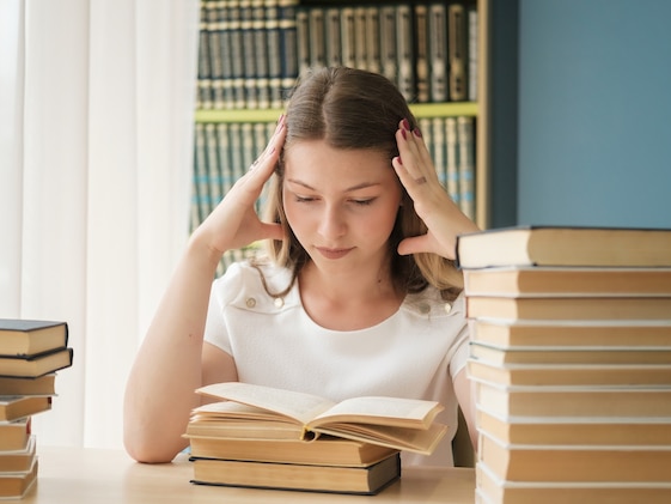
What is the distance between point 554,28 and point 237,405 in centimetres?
169

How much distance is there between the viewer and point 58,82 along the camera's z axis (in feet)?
5.58

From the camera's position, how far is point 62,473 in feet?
3.78

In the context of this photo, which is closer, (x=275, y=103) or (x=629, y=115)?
(x=629, y=115)

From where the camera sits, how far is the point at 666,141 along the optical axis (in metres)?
1.41

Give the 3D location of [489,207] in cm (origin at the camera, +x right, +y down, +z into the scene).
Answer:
(49, -14, 285)

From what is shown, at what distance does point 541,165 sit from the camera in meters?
2.56

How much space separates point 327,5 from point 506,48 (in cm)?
62

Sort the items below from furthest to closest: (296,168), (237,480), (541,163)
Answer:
(541,163) > (296,168) > (237,480)

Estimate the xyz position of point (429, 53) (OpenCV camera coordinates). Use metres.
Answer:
(0.30, -0.63, 2.86)

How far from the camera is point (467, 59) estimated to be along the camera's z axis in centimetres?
284

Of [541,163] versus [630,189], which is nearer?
[630,189]

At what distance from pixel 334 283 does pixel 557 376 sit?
824 millimetres

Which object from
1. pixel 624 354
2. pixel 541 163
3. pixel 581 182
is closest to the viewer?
pixel 624 354

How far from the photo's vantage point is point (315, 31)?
9.57 feet

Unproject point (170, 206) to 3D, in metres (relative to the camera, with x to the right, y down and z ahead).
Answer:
(-0.38, -0.10, 2.09)

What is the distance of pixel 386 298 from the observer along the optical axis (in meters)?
1.68

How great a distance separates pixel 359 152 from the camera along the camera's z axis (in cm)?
144

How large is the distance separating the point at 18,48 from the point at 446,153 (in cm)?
156

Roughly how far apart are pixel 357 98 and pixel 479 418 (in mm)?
709

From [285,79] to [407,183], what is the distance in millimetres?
1580

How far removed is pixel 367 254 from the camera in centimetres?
152

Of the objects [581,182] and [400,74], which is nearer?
[581,182]
